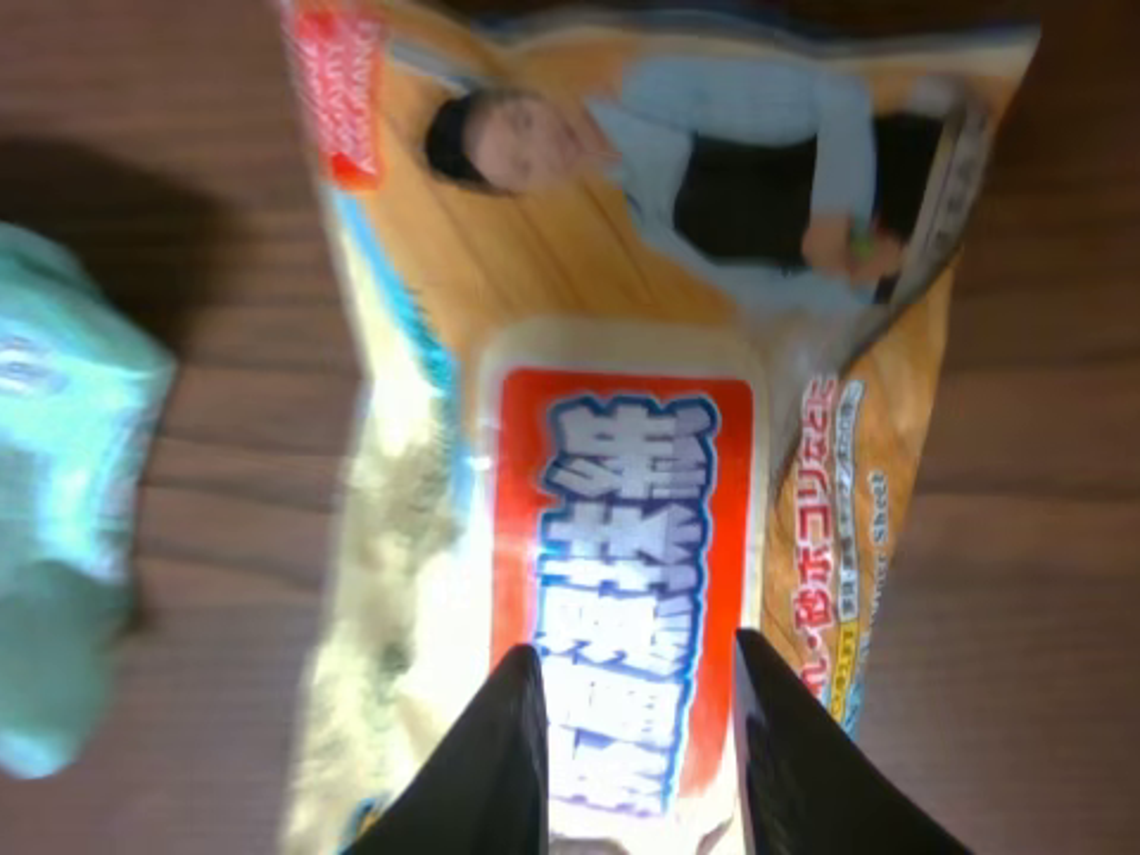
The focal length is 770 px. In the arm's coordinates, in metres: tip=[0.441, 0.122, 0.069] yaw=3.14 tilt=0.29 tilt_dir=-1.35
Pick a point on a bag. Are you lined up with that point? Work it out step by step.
Bag: at (651, 198)
Going straight down, the gripper lands at: (624, 634)
Offset right in the image ~ 0.003 m
Offset up in the image ~ 0.064 m
Image right, in the arm's axes = (cos(yaw), sin(yaw)) = (cos(3.14), sin(3.14)) = (-1.000, 0.002)
Image up, in the arm's axes = (-sin(yaw), cos(yaw)) = (-0.002, -1.000)
Move = offset right * image right + offset up * image up = 0.003 * (-1.000, 0.002) + 0.064 * (-0.002, -1.000) = (-0.003, -0.064) m
New position = tip + move = (0.441, 0.122) + (-0.003, -0.064) = (0.438, 0.058) m
Distance to move = sqrt((-0.003)**2 + (-0.064)**2) = 0.064 m
Lined up (within 0.02 m)? 0.064 >= 0.02, so no
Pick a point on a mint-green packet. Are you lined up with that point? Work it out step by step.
Mint-green packet: at (17, 378)
Going straight down, the gripper lands at: (624, 634)
Offset right in the image ~ -0.115 m
Offset up in the image ~ 0.036 m
Image right, in the arm's axes = (cos(yaw), sin(yaw)) = (cos(3.14), sin(3.14)) = (-1.000, 0.002)
Image up, in the arm's axes = (-sin(yaw), cos(yaw)) = (-0.002, -1.000)
Move = offset right * image right + offset up * image up = -0.115 * (-1.000, 0.002) + 0.036 * (-0.002, -1.000) = (0.115, -0.036) m
New position = tip + move = (0.441, 0.122) + (0.115, -0.036) = (0.556, 0.086) m
Distance to move = sqrt(0.115**2 + (-0.036)**2) = 0.121 m
Lined up (within 0.02 m)? 0.121 >= 0.02, so no
